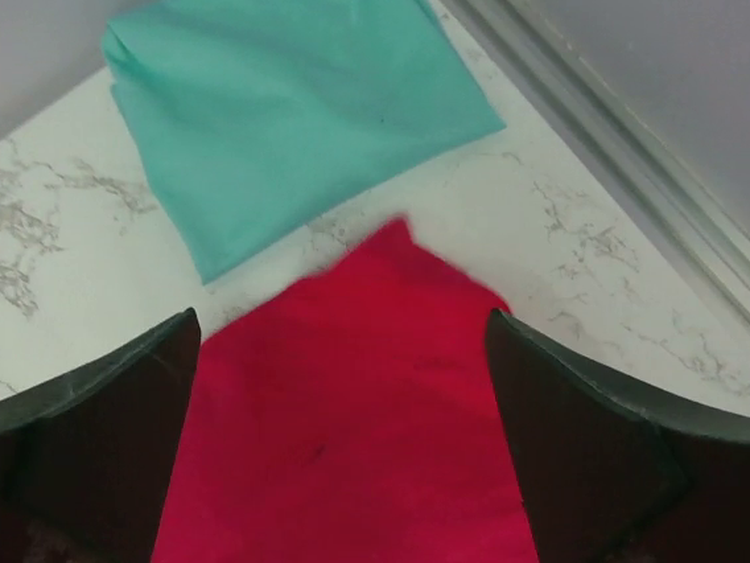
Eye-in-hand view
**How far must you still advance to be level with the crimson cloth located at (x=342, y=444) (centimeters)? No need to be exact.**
To be level with the crimson cloth, the gripper must still advance 3cm.

